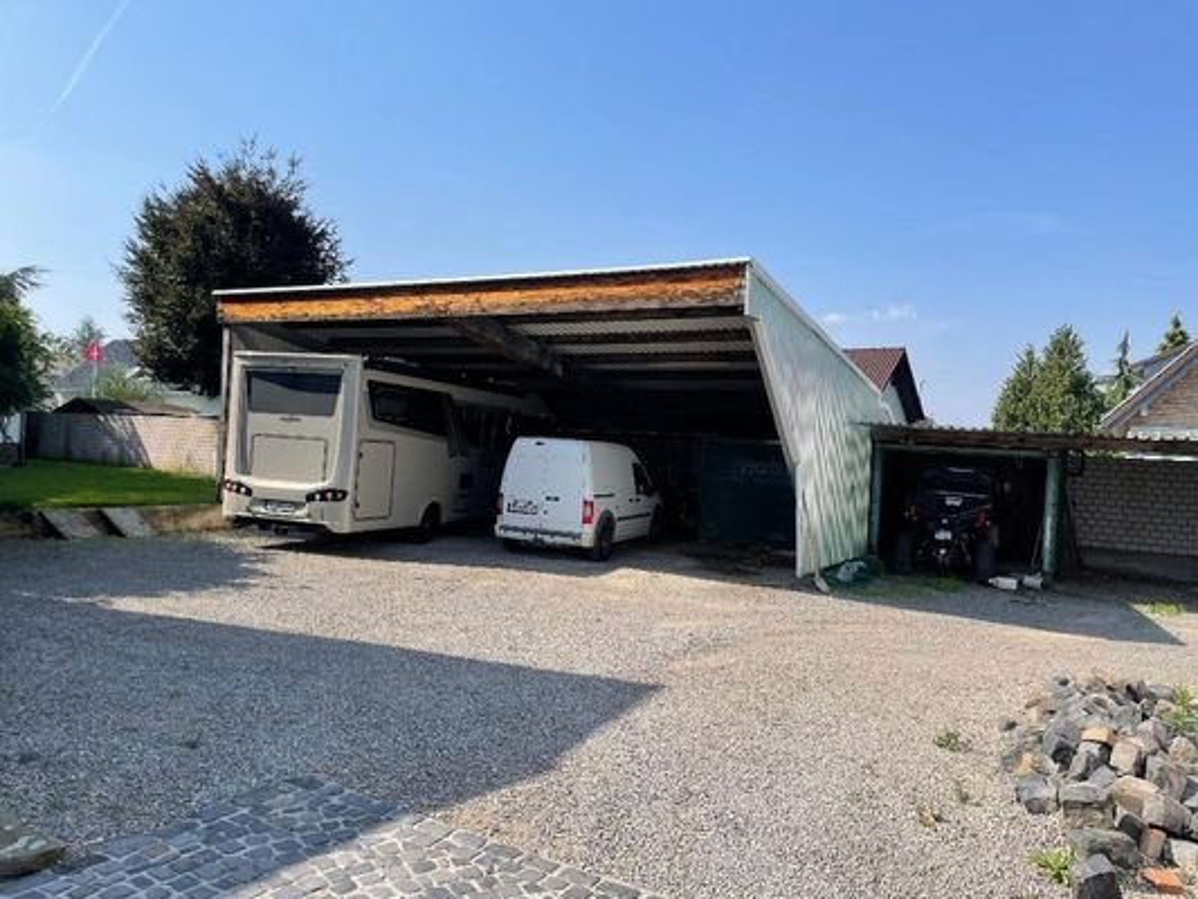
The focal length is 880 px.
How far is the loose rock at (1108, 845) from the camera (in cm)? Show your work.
Endpoints: (1069, 836), (1140, 856)
Real span ≈ 34.2 cm
Span in the image = √((1140 − 1069)² + (856 − 836)²) = 74 px
Distance = focal length × real span ÷ span in the image = 880 × 34.2 ÷ 74 = 406.7 cm
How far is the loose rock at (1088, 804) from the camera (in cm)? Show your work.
Endpoints: (1060, 804), (1110, 804)
Real span ≈ 25.7 cm
Span in the image = 1110 − 1060 = 50 px
Distance = focal length × real span ÷ span in the image = 880 × 25.7 ÷ 50 = 452.3 cm
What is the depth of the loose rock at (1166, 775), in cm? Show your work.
Endpoints: (1146, 763), (1186, 786)
Real span ≈ 24.6 cm
Span in the image = √((1186 − 1146)² + (786 − 763)²) = 46 px
Distance = focal length × real span ÷ span in the image = 880 × 24.6 ÷ 46 = 470.6 cm
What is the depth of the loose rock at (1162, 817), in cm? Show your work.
Endpoints: (1142, 803), (1189, 821)
Real span ≈ 24.5 cm
Span in the image = √((1189 − 1142)² + (821 − 803)²) = 50 px
Distance = focal length × real span ÷ span in the image = 880 × 24.5 ÷ 50 = 431.2 cm
